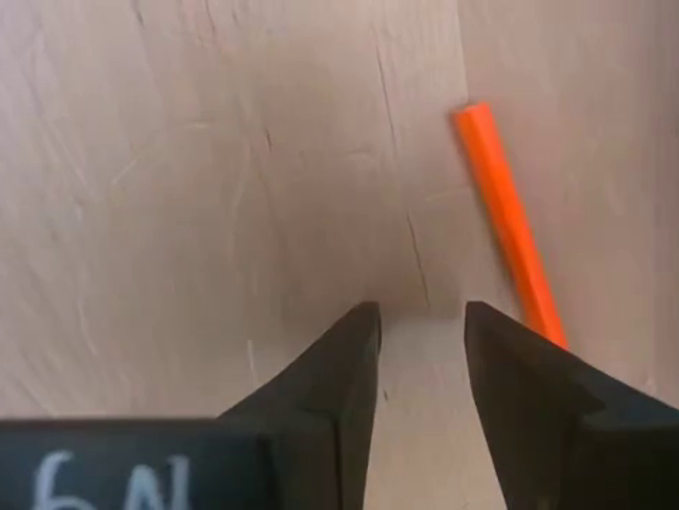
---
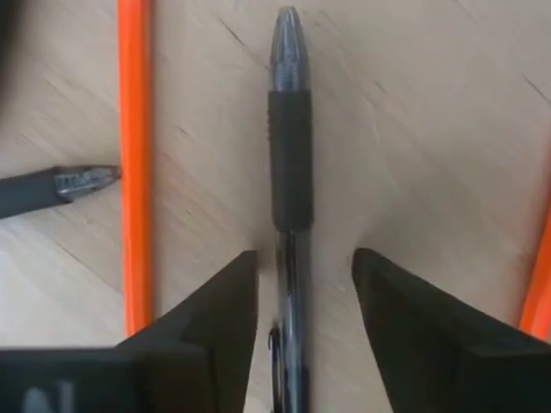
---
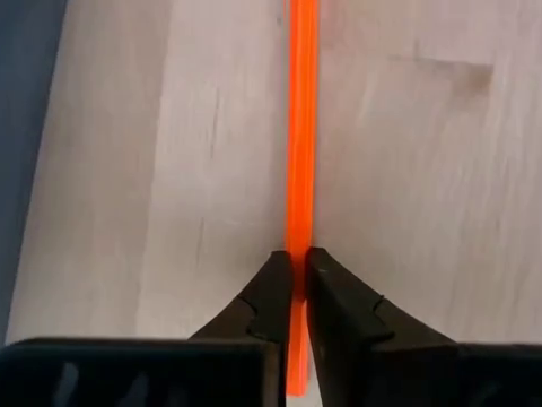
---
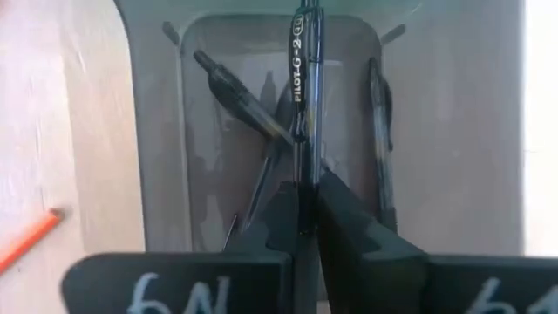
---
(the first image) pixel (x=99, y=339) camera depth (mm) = 102
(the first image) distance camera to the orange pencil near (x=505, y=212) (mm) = 99
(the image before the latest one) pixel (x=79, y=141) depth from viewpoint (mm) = 110
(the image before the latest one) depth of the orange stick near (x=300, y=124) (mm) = 100
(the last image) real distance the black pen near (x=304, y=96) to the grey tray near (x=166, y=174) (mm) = 100
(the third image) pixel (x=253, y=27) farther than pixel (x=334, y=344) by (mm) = 28
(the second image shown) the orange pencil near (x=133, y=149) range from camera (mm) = 91
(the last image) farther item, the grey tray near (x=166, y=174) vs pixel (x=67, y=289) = grey tray near (x=166, y=174)
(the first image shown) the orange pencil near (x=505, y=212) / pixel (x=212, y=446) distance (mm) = 82
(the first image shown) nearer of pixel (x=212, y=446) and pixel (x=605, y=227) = pixel (x=212, y=446)
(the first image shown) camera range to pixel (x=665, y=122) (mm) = 103
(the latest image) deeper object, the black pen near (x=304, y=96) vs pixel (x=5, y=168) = pixel (x=5, y=168)
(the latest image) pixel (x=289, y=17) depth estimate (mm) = 162
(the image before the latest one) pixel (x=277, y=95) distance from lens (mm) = 102
